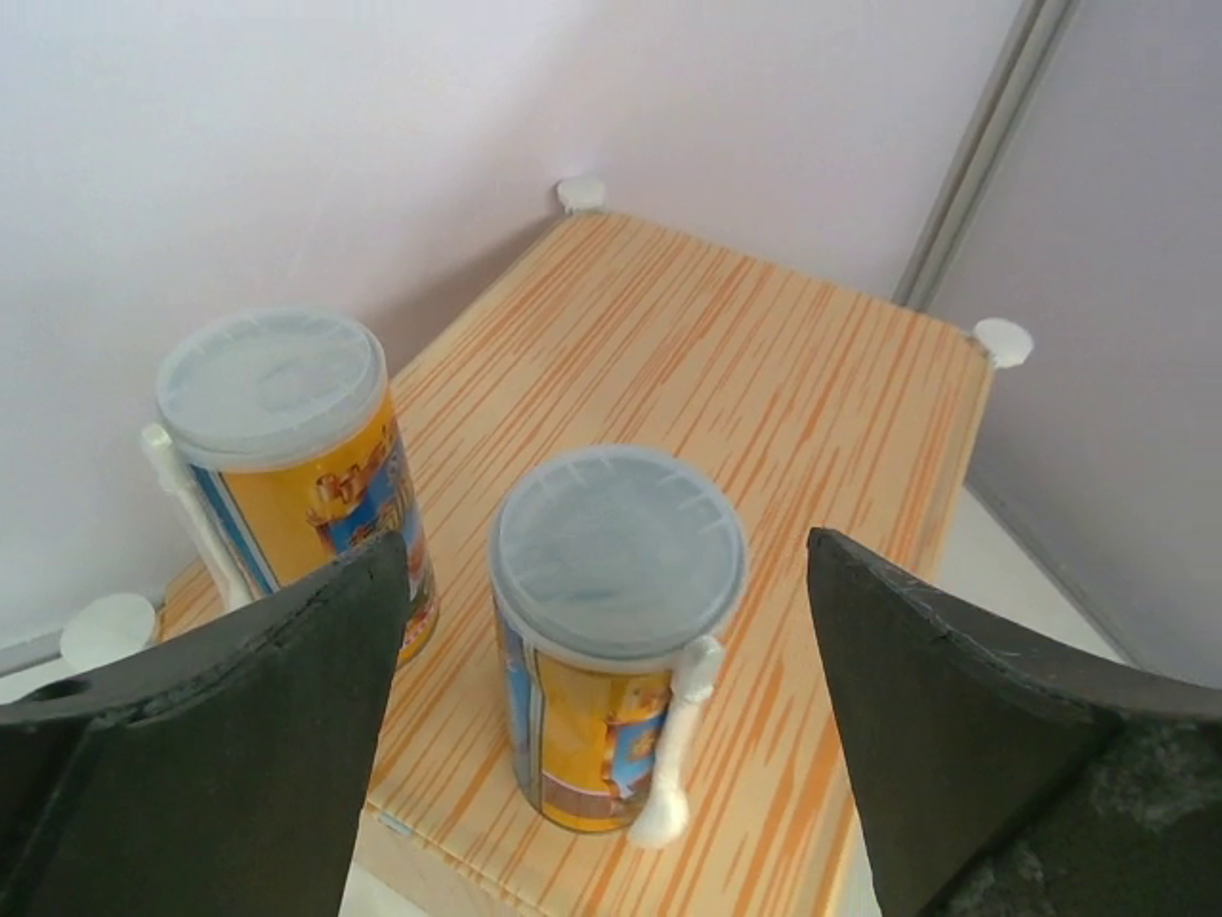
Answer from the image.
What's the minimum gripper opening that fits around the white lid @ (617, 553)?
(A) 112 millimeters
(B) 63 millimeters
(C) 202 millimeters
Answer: (B)
